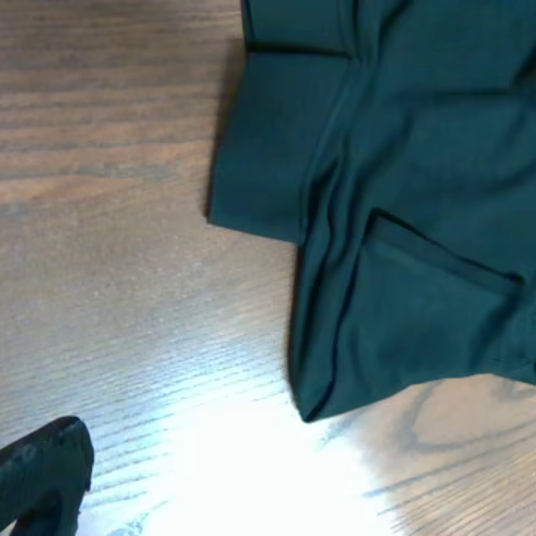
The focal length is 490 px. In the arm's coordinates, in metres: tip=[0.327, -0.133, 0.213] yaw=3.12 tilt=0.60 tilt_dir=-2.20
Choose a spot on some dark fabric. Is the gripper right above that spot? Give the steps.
Dark fabric: pixel (505, 155)
Where the gripper would land: (190, 329)
Error right in the picture: about 0.238 m
Error up in the picture: about 0.133 m
Picture right, in the arm's axes = (cos(yaw), sin(yaw)) = (cos(3.12), sin(3.12)) = (-1.000, 0.022)
Picture up, in the arm's axes = (-sin(yaw), cos(yaw)) = (-0.022, -1.000)
Move = error right * picture right + error up * picture up = 0.238 * (-1.000, 0.022) + 0.133 * (-0.022, -1.000) = (-0.241, -0.128) m
New position = tip + move = (0.327, -0.133) + (-0.241, -0.128) = (0.086, -0.261) m
Length of the move = sqrt((-0.241)^2 + (-0.128)^2) = 0.273 m
Lined up (within 0.02 m)? 0.273 >= 0.02, so no
